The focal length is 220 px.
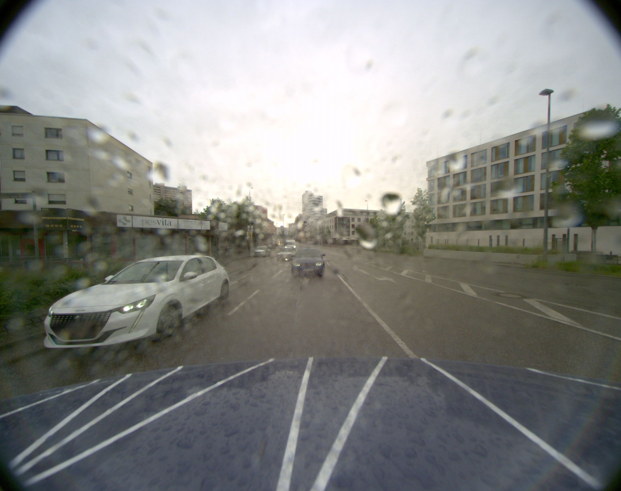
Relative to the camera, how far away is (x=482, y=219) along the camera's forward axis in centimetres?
4237

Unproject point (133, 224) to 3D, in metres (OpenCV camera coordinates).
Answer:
(-12.64, -1.65, 15.45)

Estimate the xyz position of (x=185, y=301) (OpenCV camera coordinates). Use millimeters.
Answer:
(-2612, 1093, 4500)

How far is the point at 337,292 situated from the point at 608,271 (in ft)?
42.7

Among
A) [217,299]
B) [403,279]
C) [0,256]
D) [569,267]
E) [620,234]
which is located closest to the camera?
[217,299]

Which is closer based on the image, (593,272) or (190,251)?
(593,272)

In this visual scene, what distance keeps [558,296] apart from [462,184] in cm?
4742

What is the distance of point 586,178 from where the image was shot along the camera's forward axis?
1061cm

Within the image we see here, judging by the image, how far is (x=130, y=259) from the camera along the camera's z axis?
1648 centimetres

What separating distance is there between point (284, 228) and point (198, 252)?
144 ft

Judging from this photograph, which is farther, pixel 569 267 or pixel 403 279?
pixel 569 267

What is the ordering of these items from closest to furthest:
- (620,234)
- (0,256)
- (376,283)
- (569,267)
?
1. (376,283)
2. (569,267)
3. (0,256)
4. (620,234)

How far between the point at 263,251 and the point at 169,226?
13.6 meters

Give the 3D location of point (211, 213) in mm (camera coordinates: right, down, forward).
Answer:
(-19462, -6779, 42320)

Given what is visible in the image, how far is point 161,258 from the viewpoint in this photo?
59.2 ft

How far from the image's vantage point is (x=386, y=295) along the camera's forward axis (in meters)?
7.11

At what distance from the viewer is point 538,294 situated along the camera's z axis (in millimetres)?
6805

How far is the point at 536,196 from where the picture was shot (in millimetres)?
35955

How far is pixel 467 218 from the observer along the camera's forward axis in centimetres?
4444

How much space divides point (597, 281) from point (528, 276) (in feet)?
6.65

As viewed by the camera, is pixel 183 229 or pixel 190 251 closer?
pixel 183 229

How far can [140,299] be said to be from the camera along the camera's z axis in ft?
12.4

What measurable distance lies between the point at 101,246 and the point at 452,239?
55.3m
